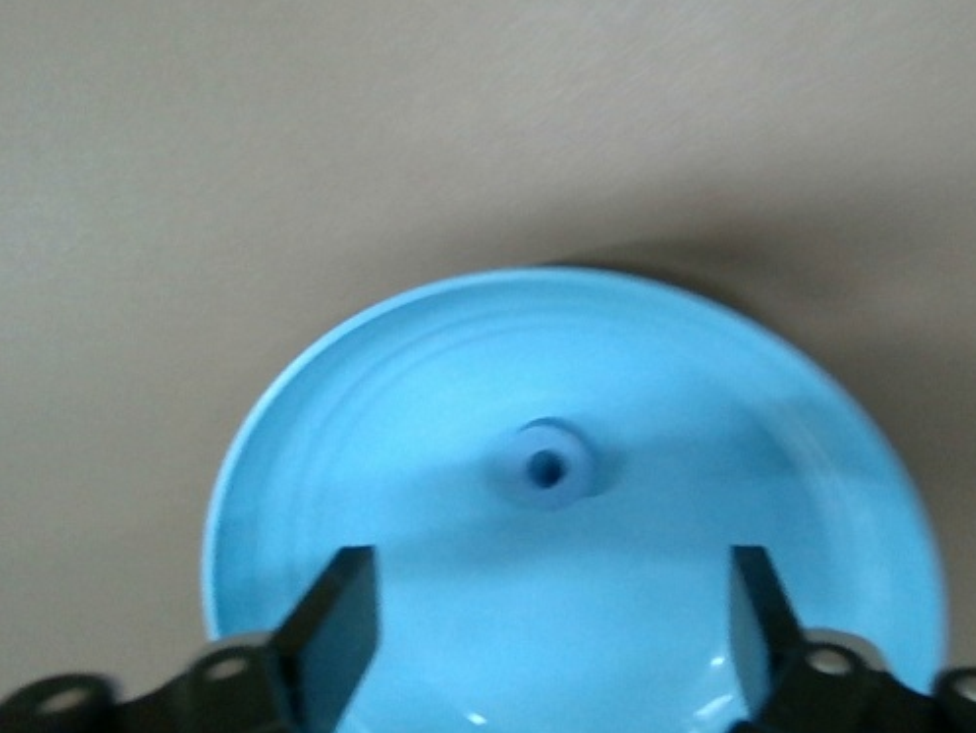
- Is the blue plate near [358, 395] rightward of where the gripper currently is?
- No
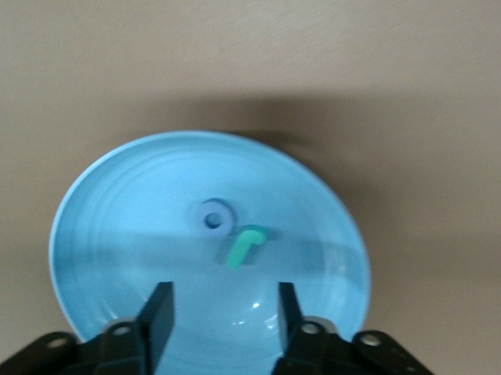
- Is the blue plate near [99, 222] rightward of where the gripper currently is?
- No
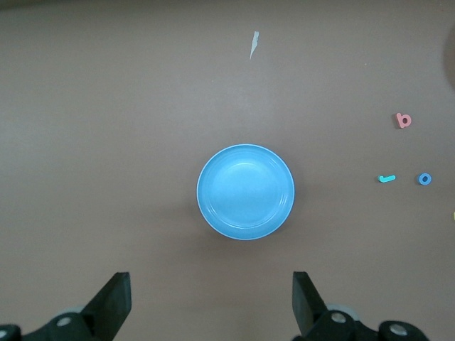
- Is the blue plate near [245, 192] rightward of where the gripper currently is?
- Yes
